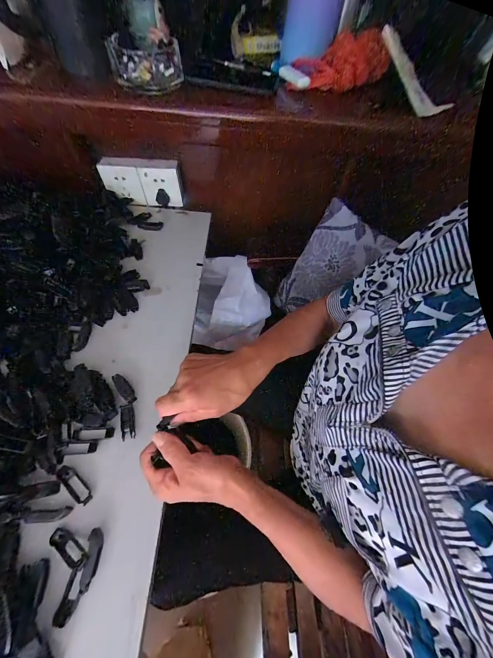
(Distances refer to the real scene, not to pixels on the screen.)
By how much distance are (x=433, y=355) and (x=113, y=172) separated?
0.668 m

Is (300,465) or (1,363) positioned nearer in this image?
(1,363)

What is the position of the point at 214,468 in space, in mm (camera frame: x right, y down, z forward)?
(-33, 144, 264)

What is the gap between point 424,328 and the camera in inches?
8.53

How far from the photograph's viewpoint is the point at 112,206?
55.3cm

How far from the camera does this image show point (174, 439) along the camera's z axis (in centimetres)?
27.8

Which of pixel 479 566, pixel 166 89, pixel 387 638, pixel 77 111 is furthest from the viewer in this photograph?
pixel 166 89

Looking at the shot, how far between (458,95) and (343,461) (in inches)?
25.57

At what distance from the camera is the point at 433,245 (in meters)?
0.240

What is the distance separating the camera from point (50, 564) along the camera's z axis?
0.289 m

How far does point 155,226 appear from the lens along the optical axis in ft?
1.866

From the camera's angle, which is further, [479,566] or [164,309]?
[164,309]

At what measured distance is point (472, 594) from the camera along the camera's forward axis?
14.7cm

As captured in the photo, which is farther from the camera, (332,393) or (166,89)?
(166,89)

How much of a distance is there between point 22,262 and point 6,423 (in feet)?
0.762

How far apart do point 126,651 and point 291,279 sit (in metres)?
0.592

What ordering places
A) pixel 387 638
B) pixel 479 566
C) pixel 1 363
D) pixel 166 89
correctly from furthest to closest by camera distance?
pixel 166 89 > pixel 1 363 > pixel 387 638 > pixel 479 566

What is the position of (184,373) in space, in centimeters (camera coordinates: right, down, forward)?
(-6.8, 4.9, 27.9)

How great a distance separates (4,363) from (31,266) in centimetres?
14.9

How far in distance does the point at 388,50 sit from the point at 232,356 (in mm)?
633

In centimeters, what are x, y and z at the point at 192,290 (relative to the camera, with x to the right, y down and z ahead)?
(-10.7, -7.5, 50.2)

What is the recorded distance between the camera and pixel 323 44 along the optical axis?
0.670m

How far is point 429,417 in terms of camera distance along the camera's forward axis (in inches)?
7.50
